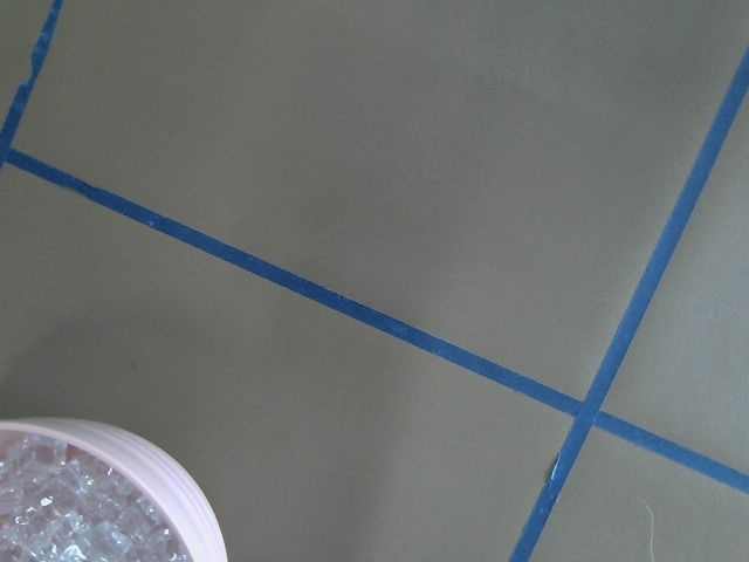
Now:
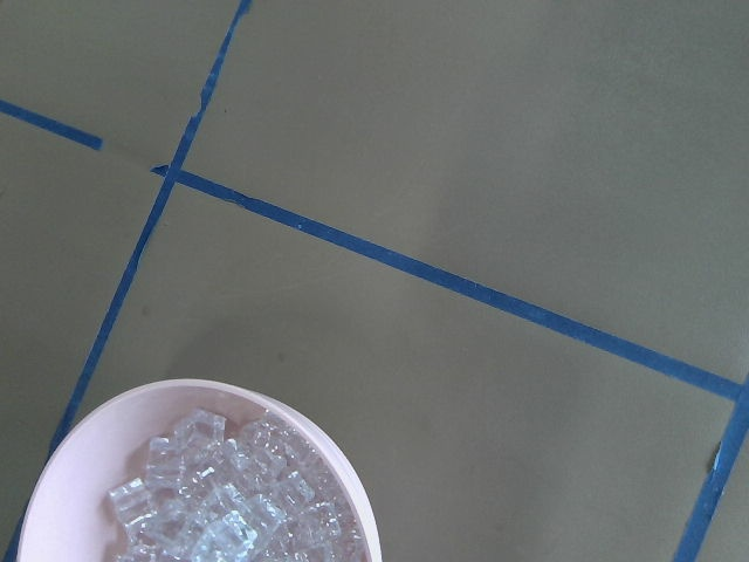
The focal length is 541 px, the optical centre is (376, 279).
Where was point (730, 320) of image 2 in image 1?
[577, 340]
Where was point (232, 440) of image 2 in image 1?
[75, 462]
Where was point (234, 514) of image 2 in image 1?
[73, 549]
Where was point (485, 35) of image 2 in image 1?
[358, 21]
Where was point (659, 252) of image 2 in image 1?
[518, 271]
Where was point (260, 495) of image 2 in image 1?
[105, 522]
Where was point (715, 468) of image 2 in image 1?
[552, 478]
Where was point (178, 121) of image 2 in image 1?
[4, 88]
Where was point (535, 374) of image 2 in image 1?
[394, 388]
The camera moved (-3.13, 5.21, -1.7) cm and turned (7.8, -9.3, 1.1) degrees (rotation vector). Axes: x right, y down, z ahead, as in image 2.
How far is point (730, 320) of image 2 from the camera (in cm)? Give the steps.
Same point in image 1: (577, 340)
Lens distortion: small
With the camera's turn undone = (577, 340) rotated by (-7.8, 9.3, -1.1) degrees = (694, 419)
Parallax in y = 419 − 320 = 99 px
Pixels from centre = 419 − 279 = 140 px
Depth = (focal length × move down − pixels from centre × move ahead) ÷ parallax = (541 × 5.21 − 140 × (-1.7)) ÷ 99 = (2818.61 − (-238)) ÷ 99 = 3056.61 ÷ 99 = 30.9 cm
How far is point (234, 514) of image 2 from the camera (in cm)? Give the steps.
Same point in image 1: (73, 549)
Lens distortion: small
With the camera's turn undone = (73, 549) rotated by (-7.8, 9.3, -1.1) degrees = (167, 628)
Parallax in y = 628 − 514 = 114 px
Pixels from centre = 628 − 279 = 349 px
Depth = (focal length × move down − pixels from centre × move ahead) ÷ parallax = (541 × 5.21 − 349 × (-1.7)) ÷ 114 = (2818.61 − (-593.3)) ÷ 114 = 3411.91 ÷ 114 = 29.9 cm
